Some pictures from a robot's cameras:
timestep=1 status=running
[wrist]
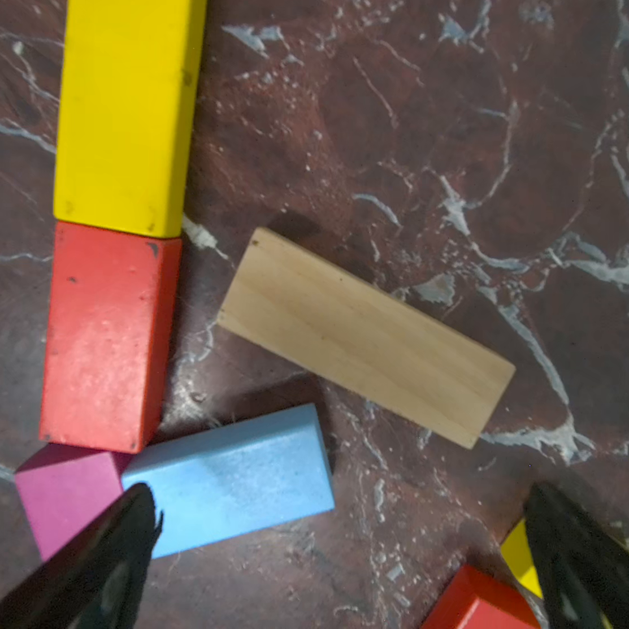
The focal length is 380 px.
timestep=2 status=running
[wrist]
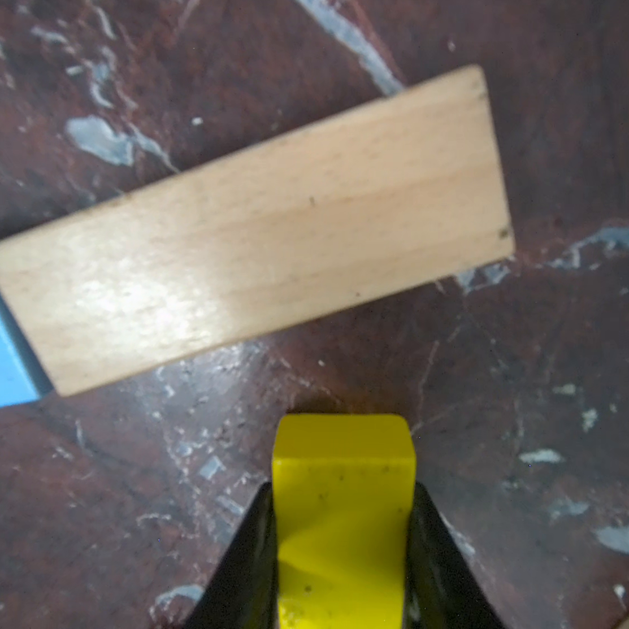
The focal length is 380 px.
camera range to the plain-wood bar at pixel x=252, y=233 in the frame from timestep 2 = 6.5 cm
